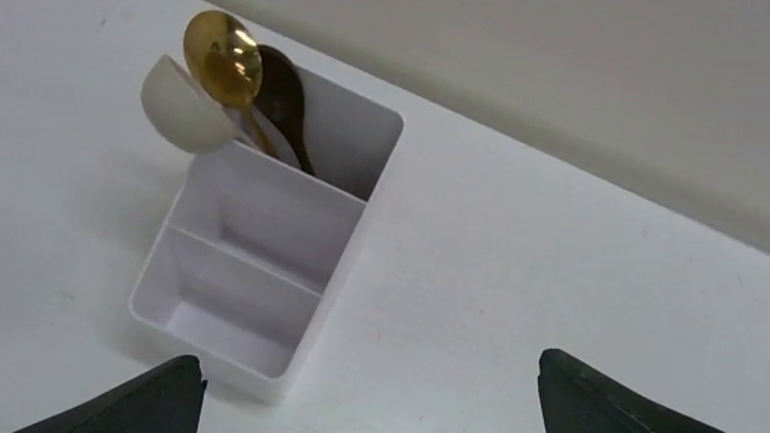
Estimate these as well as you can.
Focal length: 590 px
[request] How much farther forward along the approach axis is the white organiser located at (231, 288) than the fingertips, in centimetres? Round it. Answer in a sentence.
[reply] The axial distance from the jaws to the white organiser located at (231, 288) is 14 centimetres.
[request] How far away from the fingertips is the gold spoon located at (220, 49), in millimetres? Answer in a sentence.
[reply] The gold spoon located at (220, 49) sits 210 millimetres from the gripper's fingertips.
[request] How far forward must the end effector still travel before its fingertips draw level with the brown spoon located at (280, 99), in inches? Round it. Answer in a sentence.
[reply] Depth-wise, along the approach, the brown spoon located at (280, 99) lies in front of the fingers by 8 inches.
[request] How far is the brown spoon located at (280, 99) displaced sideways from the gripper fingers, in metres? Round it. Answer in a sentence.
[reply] With respect to the gripper tips, the lateral displacement of the brown spoon located at (280, 99) is 0.05 metres left.
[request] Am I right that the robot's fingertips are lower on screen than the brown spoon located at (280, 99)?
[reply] Yes.
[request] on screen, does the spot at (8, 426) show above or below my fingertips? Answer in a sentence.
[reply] In the photo, the spot at (8, 426) is below the fingertips.
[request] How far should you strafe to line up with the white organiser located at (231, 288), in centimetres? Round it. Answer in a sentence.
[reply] I need to move sideways to line up with the white organiser located at (231, 288), and the move is 9 centimetres left.
